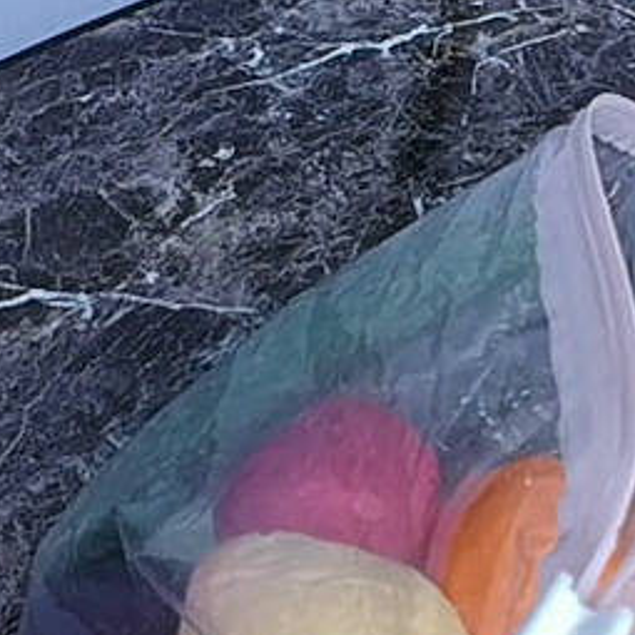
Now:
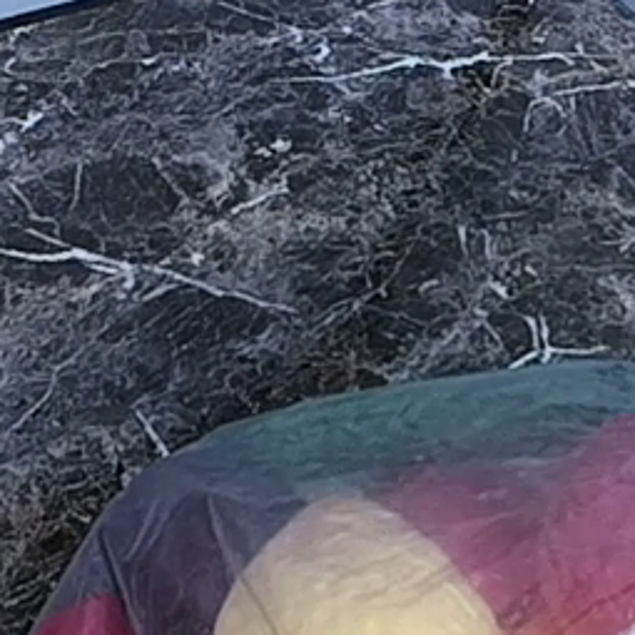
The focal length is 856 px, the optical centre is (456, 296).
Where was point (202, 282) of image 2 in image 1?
[160, 299]
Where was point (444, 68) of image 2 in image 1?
[382, 48]
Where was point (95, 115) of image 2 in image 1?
[39, 160]
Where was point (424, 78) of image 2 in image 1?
[363, 62]
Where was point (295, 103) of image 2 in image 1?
[233, 110]
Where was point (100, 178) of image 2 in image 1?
[50, 218]
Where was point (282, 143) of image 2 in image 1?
[225, 151]
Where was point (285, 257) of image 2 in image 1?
[239, 260]
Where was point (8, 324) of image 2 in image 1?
out of view
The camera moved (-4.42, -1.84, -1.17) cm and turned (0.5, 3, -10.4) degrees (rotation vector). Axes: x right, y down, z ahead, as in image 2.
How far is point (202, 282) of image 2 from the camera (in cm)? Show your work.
Match in image 1: (160, 299)
Lens distortion: too large to triangulate
Depth by eye ≈ 44.6 cm
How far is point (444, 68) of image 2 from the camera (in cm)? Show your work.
Match in image 1: (382, 48)
Lens distortion: too large to triangulate
Depth by eye ≈ 63.7 cm
